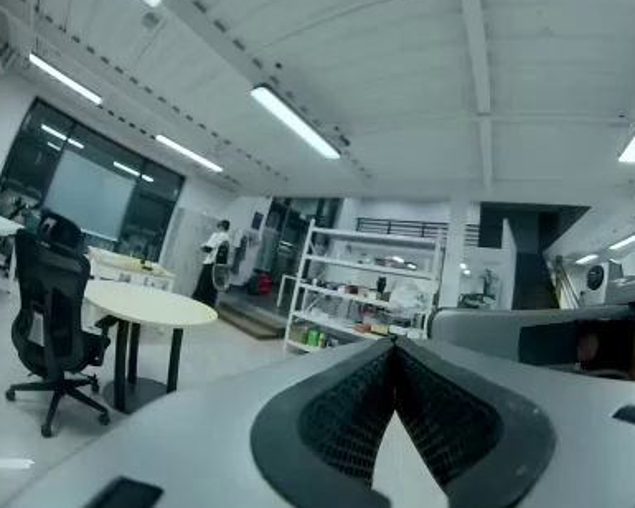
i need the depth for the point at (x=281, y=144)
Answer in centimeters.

approx. 352 centimeters

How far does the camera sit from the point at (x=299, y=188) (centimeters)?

approx. 479 centimeters

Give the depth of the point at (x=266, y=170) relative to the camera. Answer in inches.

approx. 182 inches

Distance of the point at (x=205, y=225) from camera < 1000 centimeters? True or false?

true

